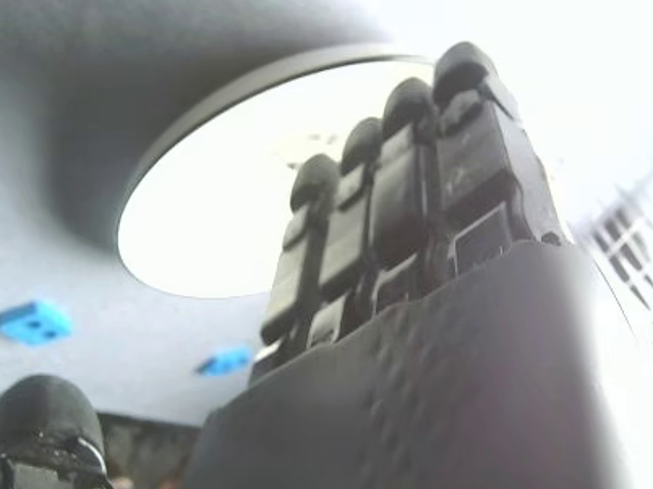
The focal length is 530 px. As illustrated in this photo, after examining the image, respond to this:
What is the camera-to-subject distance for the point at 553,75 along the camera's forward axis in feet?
1.03

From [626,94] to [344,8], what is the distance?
26.4 centimetres

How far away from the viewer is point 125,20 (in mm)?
169

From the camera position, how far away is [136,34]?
0.17m

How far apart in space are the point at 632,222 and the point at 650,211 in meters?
0.02

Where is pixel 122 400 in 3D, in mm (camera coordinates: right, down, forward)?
(-198, 152, 510)

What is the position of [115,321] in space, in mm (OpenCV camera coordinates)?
(-142, 52, 355)

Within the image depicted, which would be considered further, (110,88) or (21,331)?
(21,331)

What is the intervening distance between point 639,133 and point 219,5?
0.41 metres

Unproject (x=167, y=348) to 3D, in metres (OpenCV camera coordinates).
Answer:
(-0.133, 0.087, 0.440)

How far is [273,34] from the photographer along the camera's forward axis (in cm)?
20.0

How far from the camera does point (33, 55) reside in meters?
0.17

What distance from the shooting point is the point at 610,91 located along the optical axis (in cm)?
36.0

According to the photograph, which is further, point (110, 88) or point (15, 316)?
point (15, 316)

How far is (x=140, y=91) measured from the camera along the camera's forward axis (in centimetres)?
19.6

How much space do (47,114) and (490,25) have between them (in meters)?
0.19

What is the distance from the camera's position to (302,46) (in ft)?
0.69

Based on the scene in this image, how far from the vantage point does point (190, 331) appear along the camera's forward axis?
430 mm

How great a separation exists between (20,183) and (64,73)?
0.190ft
